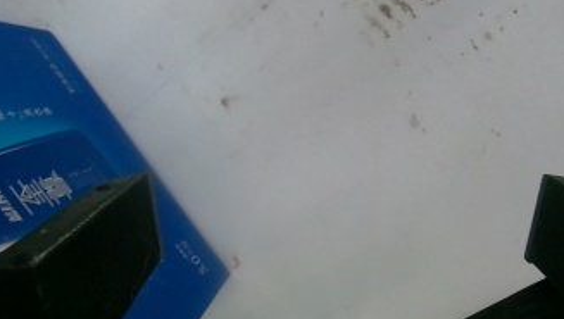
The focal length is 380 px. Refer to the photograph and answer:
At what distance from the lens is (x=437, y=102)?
0.266 m

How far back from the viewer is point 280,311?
0.325 metres

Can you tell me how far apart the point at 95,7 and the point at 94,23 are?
0.012 meters

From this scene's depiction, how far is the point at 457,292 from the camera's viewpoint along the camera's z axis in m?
0.292

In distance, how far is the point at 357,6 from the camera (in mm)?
264

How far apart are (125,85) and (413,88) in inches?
8.80

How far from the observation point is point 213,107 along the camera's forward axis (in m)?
0.298

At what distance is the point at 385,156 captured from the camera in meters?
0.281

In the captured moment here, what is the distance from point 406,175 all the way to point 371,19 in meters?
0.116

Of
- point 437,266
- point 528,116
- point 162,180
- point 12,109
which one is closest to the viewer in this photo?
point 12,109

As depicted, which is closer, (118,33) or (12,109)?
(12,109)

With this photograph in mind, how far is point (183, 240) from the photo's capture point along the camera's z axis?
11.75 inches

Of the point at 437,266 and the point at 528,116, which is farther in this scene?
the point at 437,266

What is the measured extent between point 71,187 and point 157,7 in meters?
0.147

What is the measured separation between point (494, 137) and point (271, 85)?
0.553 ft

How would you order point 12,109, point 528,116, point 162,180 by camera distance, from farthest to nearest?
point 162,180, point 528,116, point 12,109

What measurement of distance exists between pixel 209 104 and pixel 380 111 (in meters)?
0.131

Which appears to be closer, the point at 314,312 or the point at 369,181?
the point at 369,181

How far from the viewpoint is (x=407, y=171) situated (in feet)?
0.920

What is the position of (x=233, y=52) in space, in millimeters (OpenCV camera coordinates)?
(-36, -80, 287)

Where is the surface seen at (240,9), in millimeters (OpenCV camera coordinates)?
(-30, -109, 280)

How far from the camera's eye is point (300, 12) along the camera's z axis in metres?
0.272

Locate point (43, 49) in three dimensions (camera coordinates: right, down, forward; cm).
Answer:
(-17.4, -8.1, 28.8)
